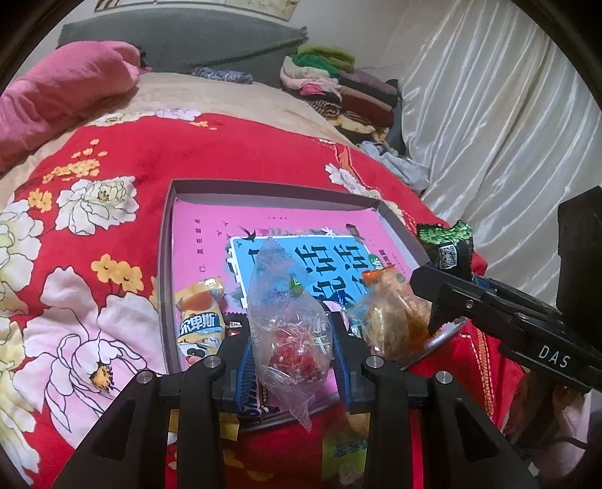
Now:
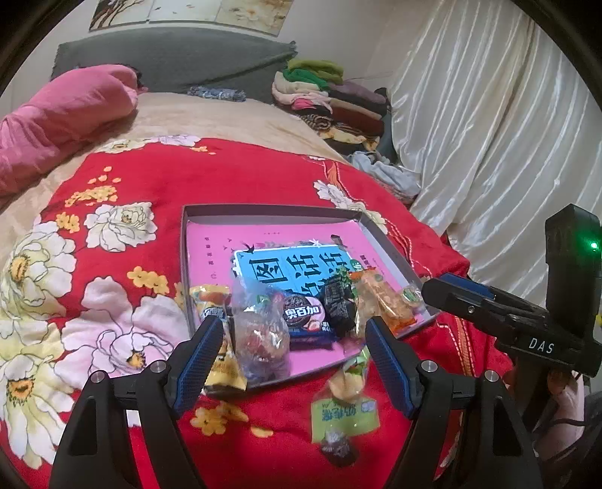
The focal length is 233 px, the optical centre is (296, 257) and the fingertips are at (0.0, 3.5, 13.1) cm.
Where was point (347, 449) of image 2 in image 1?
out of view
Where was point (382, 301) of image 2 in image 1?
[408, 308]
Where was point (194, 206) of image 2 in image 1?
[184, 181]
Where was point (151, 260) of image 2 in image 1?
[124, 247]
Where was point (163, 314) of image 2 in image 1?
[133, 318]
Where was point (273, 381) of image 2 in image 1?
[282, 415]
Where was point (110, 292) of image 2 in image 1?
[71, 287]
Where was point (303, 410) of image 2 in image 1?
[312, 446]
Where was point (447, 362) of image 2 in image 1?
[467, 377]
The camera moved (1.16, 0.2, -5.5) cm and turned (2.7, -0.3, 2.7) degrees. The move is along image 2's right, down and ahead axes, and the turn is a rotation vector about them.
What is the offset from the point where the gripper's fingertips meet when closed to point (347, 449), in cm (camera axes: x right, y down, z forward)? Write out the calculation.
Same point in image 1: out of view, so can't triangulate
Depth by eye ~ 13.7 cm
Right of the camera ~ 4.1 cm
Down from the camera ~ 15.4 cm
From the fingertips = (right, down, depth) - fingertips = (4.1, 15.4, 13.7) - (0.0, 3.5, 13.1) = (4.1, 11.9, 0.6) cm
If I closed now, would that point be between the fingertips? no
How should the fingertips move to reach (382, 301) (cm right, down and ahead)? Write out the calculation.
Same point in image 1: (408, 308)
Lens distortion: too large to triangulate
Depth by eye ~ 25.5 cm
Right of the camera ~ 10.0 cm
Down from the camera ~ 5.1 cm
From the fingertips = (right, down, depth) - fingertips = (10.0, 5.1, 25.5) - (0.0, 3.5, 13.1) = (10.0, 1.6, 12.4) cm
If I closed now, would that point be between the fingertips? no
